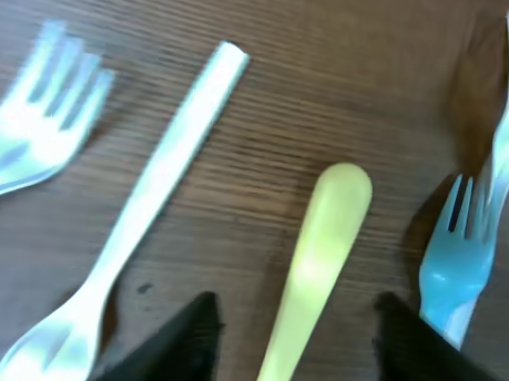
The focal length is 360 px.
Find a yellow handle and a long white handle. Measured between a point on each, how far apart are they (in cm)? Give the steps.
Yellow handle: pixel (322, 237), depth ≈ 14.0 cm
Long white handle: pixel (156, 193), depth ≈ 13.0 cm
Gap in the image plane ≈ 6.3 cm
Depth gap = 14.0 - 13.0 = 1.0 cm
Straight-line distance = sqrt(gap in the image plane^2 + depth gap^2) = sqrt(6.3^2 + 1.0^2) = 6.4 cm
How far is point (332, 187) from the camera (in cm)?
13.6
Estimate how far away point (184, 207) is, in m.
0.13
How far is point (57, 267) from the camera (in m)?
0.13
